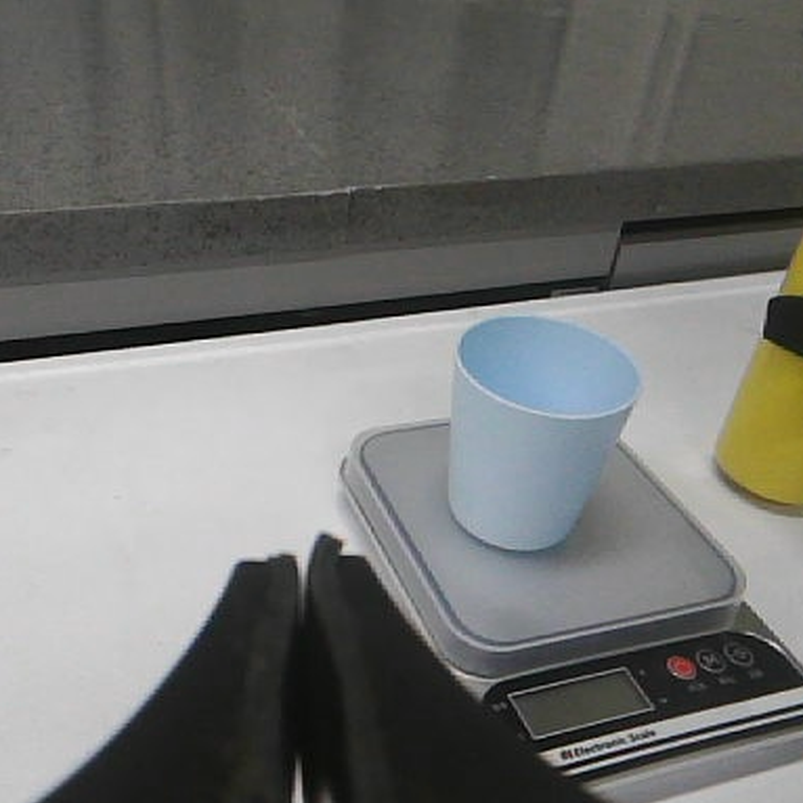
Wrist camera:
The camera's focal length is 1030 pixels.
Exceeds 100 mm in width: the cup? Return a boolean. false
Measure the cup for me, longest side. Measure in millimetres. approximately 100 mm
